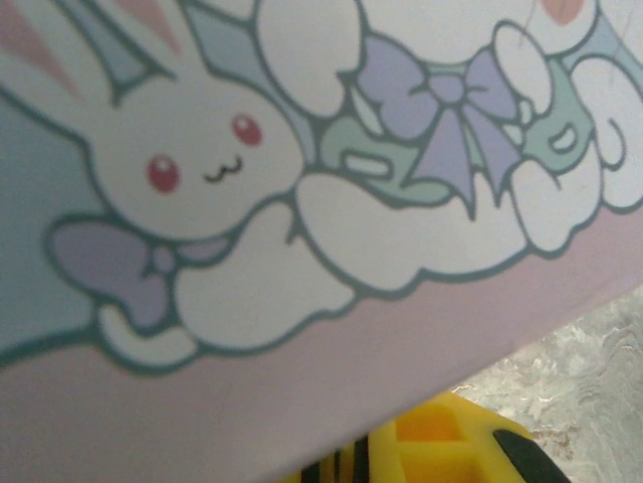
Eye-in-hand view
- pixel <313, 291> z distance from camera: 4 centimeters
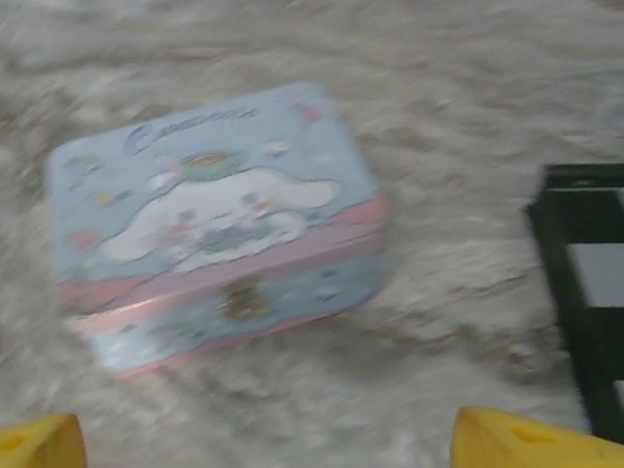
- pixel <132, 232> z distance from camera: 29 centimeters
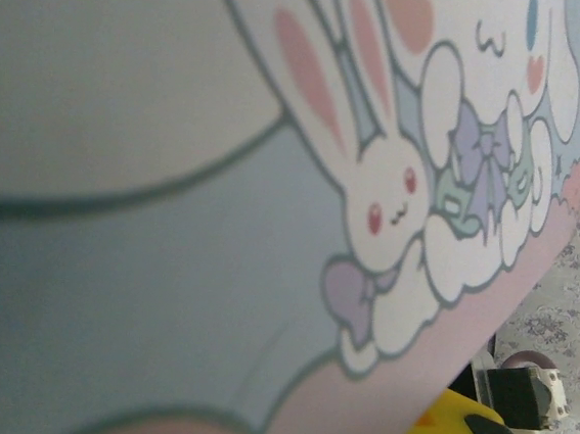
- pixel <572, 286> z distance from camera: 52 centimeters
